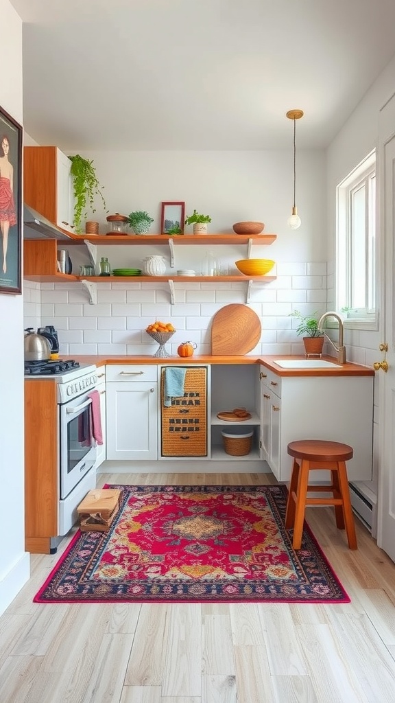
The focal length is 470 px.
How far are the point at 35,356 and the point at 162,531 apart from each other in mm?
1232

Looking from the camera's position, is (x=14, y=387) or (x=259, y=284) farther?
(x=259, y=284)

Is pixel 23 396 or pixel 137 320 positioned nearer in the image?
pixel 23 396

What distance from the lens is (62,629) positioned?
1.79 m

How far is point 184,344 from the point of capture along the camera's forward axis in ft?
12.2

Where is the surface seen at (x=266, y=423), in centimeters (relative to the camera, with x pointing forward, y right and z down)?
(334, 49, 51)

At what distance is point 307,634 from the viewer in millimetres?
1759

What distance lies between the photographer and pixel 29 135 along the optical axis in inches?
143

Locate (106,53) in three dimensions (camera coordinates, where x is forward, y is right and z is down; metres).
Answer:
(2.51, -0.48, -1.58)

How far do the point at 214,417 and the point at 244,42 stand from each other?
2.50 metres

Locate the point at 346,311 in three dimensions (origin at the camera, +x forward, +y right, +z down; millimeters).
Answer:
(3516, 1109, -298)

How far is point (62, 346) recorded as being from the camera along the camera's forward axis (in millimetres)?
4031

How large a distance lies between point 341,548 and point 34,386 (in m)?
1.78

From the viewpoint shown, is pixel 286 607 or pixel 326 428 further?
pixel 326 428

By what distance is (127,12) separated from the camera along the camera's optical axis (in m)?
2.17

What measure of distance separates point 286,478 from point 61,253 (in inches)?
90.7

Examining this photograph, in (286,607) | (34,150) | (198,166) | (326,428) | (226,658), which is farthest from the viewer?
(198,166)

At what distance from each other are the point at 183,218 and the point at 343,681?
3.31 m

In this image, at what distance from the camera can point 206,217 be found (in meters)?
3.75

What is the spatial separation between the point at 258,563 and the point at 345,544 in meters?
0.53

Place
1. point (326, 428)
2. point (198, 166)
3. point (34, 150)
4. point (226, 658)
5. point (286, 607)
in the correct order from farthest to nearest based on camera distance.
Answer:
point (198, 166) → point (34, 150) → point (326, 428) → point (286, 607) → point (226, 658)

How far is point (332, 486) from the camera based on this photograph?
2.60m

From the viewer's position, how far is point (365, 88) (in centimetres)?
285
